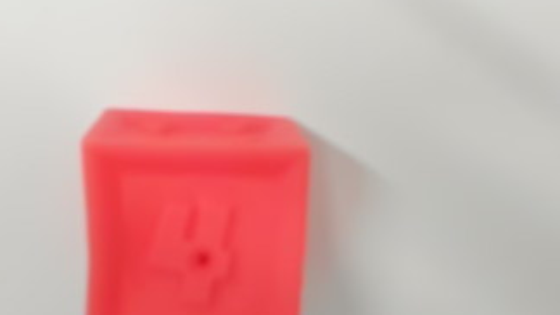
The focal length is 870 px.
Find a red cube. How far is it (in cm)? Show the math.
Pixel: (194, 194)
Opposite edges: (89, 228), (305, 235)
Size in the image = sqrt((305 - 89)^2 + (235 - 228)^2) = 216 px
Actual size ≈ 5.1 cm
Depth = focal length * actual size / size in the image = 870 * 5.1 / 216 = 20.5 cm
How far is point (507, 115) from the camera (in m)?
0.247
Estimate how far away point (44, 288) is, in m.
0.260
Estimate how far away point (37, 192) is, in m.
0.251
